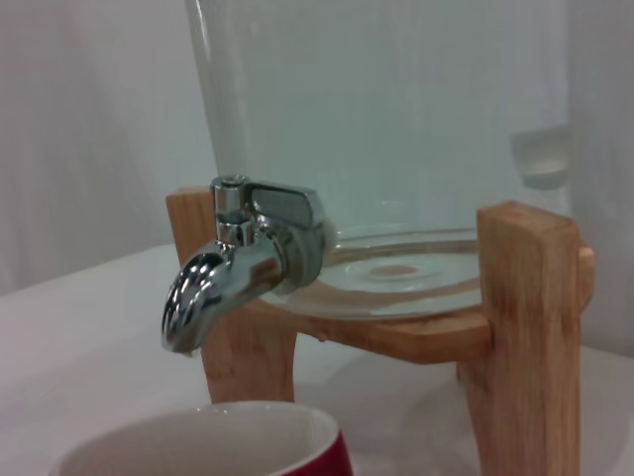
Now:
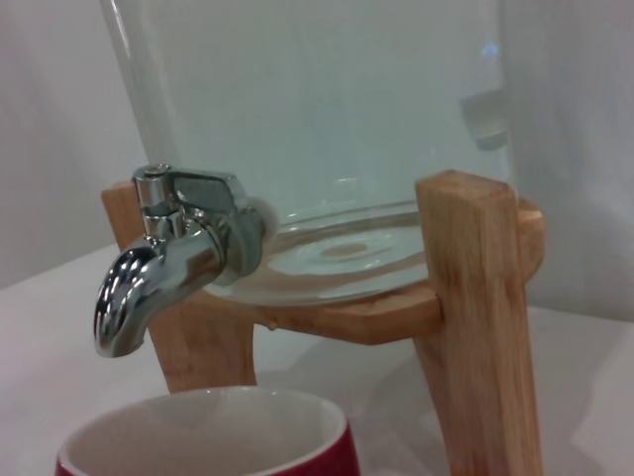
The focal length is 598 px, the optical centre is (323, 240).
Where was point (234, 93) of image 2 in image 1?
[306, 113]
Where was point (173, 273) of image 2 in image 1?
[238, 279]
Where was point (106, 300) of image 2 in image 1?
[175, 300]
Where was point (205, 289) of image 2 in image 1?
[262, 296]
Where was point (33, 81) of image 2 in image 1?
[91, 83]
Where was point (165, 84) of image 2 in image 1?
[243, 100]
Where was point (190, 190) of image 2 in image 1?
[267, 202]
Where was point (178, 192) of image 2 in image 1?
[255, 203]
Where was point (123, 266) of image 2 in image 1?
[193, 268]
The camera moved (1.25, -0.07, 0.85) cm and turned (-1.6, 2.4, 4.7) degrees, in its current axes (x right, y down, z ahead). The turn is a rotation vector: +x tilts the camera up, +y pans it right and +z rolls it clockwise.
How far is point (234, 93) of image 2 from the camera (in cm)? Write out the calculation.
In image 1: (306, 113)
Lens distortion: small
With the camera's turn undone = (306, 113) rotated by (1.6, -2.4, -4.7) degrees = (270, 98)
Disparity in x = 270 − 234 = 36 px
Pixels from centre = 270 − 323 = -53 px
Depth = (focal length × move right − pixels from centre × move ahead) / disparity = (598 × 1.25 − (-53) × 0.85) / 36 = (747.5 − (-45.05)) / 36 = 792.55 / 36 = 22.0 cm
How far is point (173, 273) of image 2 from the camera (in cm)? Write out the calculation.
In image 1: (238, 279)
Lens distortion: small
With the camera's turn undone = (238, 279) rotated by (1.6, -2.4, -4.7) degrees = (215, 270)
Disparity in x = 215 − 173 = 42 px
Pixels from centre = 215 − 323 = -108 px
Depth = (focal length × move right − pixels from centre × move ahead) / disparity = (598 × 1.25 − (-108) × 0.85) / 42 = (747.5 − (-91.8)) / 42 = 839.3 / 42 = 20.0 cm
